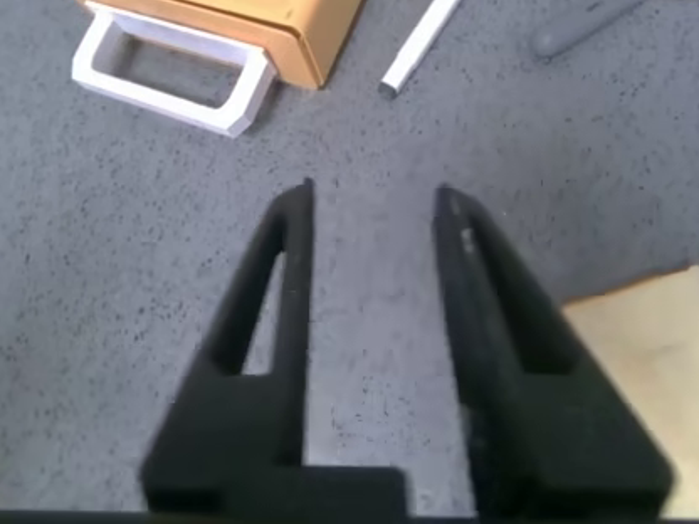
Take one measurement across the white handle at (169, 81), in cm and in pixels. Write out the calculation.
Real size ≈ 6.1 cm
Endpoints: (161, 112), (184, 28)
Size in pixels = √((184 − 161)² + (112 − 28)²) = 87 px
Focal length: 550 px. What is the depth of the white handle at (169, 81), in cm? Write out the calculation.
Distance from the camera = focal length × real size / size in pixels = 550 × 6.1 / 87 = 38.6 cm
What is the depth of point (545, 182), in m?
0.350
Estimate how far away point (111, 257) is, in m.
0.396
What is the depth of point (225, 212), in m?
0.388
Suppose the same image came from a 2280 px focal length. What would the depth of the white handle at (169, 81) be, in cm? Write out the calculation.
Distance from the camera = focal length × real size / size in pixels = 2280 × 6.1 / 87 = 159.9 cm
